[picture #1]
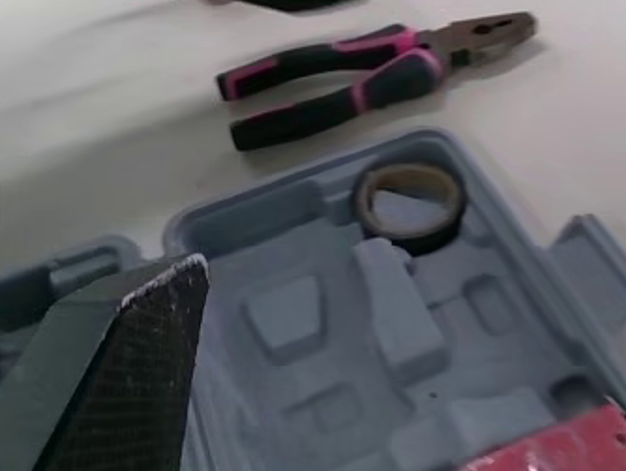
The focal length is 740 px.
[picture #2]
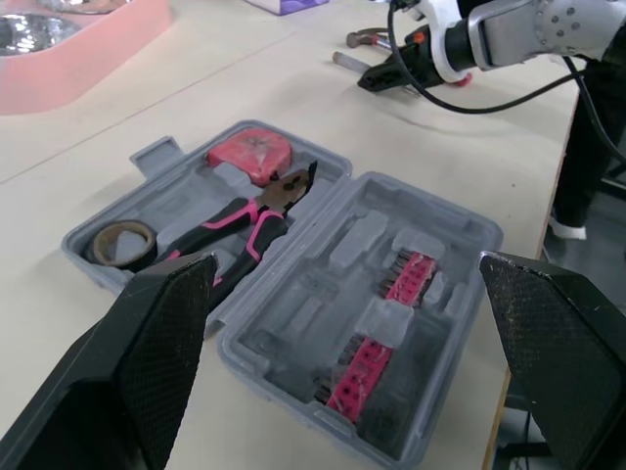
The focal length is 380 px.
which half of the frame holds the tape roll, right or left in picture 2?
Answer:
Left.
